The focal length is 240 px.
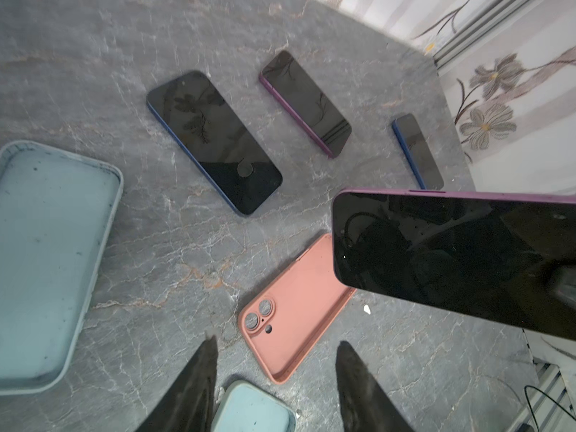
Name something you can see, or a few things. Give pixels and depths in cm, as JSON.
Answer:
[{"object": "open pink phone case", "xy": [297, 306], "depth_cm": 25.8}, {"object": "purple phone", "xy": [465, 257], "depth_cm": 13.7}, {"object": "blue-edged phone", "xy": [213, 142], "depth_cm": 24.3}, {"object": "light-blue case", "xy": [21, 262], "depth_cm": 15.6}]

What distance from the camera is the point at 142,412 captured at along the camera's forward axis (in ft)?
0.565

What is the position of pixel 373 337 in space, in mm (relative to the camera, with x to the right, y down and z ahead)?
(104, 139, 304)

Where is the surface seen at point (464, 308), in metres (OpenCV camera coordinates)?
(0.102, 0.050, 0.146)

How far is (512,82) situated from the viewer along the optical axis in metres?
0.577

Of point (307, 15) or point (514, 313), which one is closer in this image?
point (514, 313)

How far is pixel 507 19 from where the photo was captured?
0.573 metres

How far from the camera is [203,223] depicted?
228 millimetres

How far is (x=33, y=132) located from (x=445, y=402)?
53.3 cm

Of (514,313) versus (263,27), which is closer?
(514,313)

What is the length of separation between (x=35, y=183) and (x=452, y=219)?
0.908ft

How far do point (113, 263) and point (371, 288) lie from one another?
0.195 metres

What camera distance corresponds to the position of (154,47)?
9.55 inches

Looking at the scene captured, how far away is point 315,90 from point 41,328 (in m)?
0.367

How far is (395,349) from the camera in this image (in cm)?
31.9

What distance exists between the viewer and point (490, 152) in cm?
61.9

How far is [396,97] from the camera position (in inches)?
18.86

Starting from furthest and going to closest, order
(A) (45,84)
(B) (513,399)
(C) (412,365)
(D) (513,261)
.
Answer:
(B) (513,399)
(C) (412,365)
(A) (45,84)
(D) (513,261)
